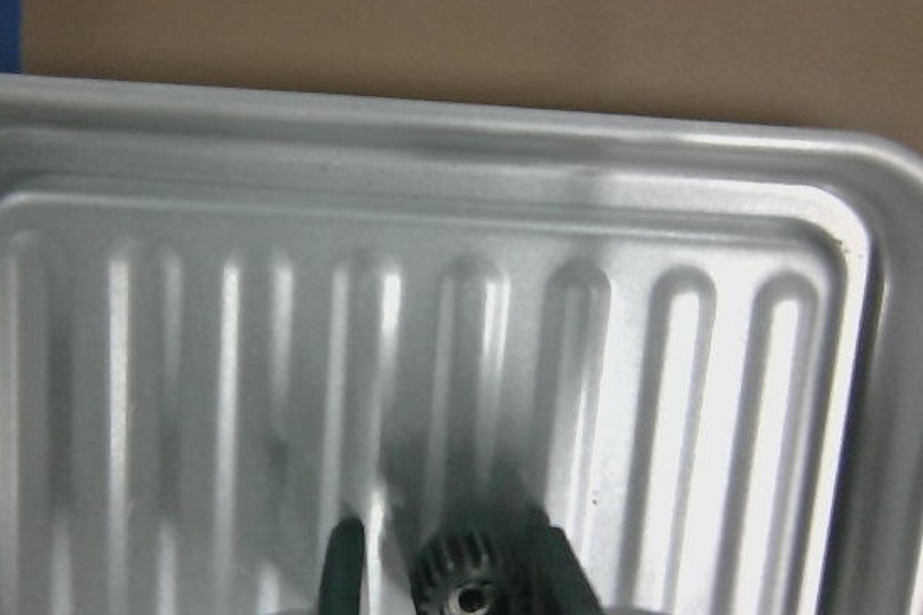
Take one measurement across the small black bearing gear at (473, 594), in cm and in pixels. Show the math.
Actual size: about 2.1 cm
Edges: (413, 594), (528, 594)
Size in the image = 528 - 413 = 115 px
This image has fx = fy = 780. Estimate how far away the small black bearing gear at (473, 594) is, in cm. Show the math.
Distance = focal length * actual size / size in the image = 780 * 2.1 / 115 = 14.2 cm
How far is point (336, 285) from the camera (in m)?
0.145
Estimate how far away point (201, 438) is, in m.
0.147
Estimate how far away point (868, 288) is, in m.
0.149
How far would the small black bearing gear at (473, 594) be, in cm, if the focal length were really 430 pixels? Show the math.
Distance = focal length * actual size / size in the image = 430 * 2.1 / 115 = 7.9 cm
